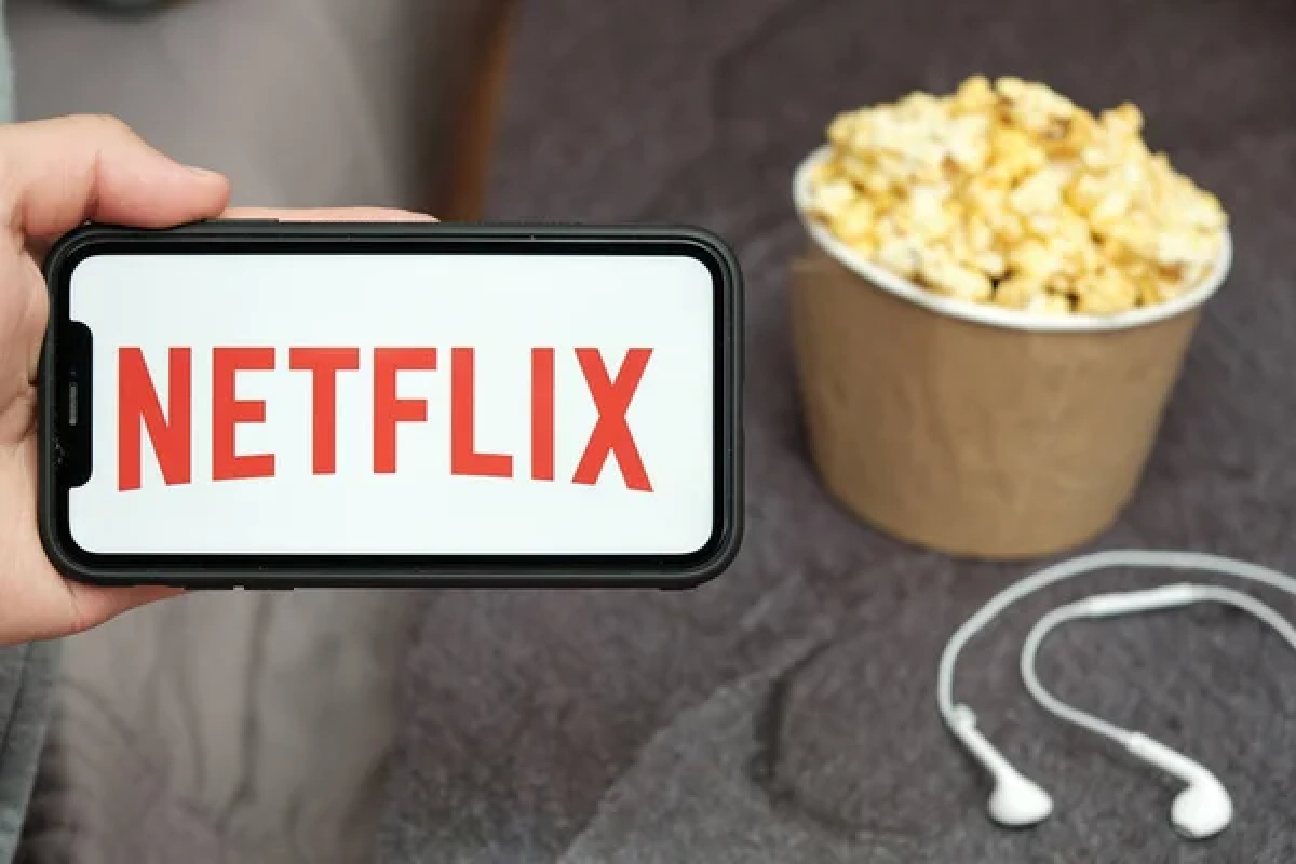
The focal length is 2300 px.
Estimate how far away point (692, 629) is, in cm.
70.2
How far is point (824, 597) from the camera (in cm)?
71.8
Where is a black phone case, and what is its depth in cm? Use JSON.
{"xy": [446, 562], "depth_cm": 49.5}
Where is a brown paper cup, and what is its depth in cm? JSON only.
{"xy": [977, 402], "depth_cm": 67.8}
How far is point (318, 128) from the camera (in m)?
0.677
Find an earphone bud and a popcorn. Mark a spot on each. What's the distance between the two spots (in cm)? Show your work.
Earphone bud: pixel (1003, 776), depth ≈ 63.1 cm
Popcorn: pixel (1016, 201), depth ≈ 65.6 cm
Difference across the image ≈ 16.0 cm
Depth difference = 65.6 − 63.1 = 2.5 cm
Total distance = √(difference across the image² + depth difference²) = √(16.0² + 2.5²) = 16.2 cm
